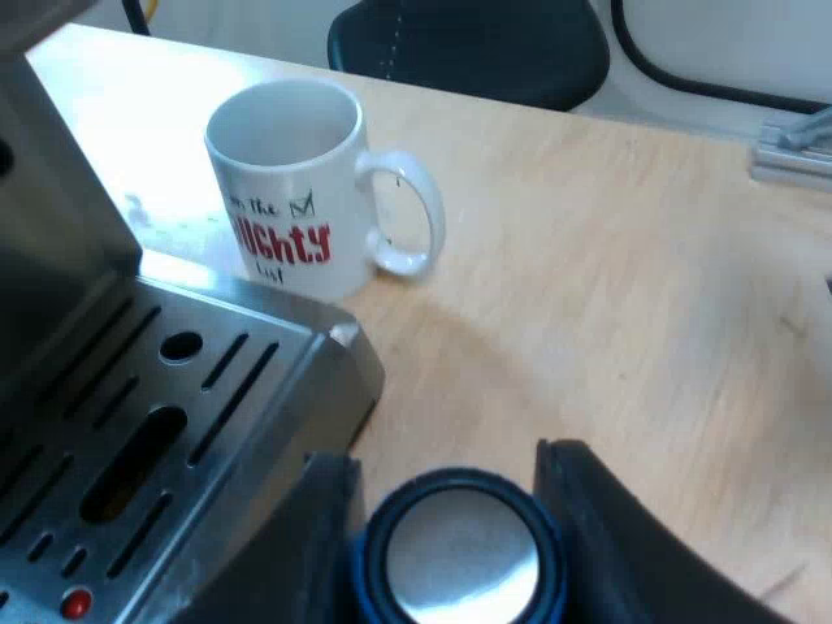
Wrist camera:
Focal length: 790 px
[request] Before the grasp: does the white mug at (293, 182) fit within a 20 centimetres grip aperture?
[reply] yep
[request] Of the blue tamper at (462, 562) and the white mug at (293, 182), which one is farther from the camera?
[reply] the white mug
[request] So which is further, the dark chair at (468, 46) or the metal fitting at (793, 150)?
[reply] the dark chair
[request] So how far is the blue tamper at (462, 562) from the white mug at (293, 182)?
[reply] ~30.8 centimetres
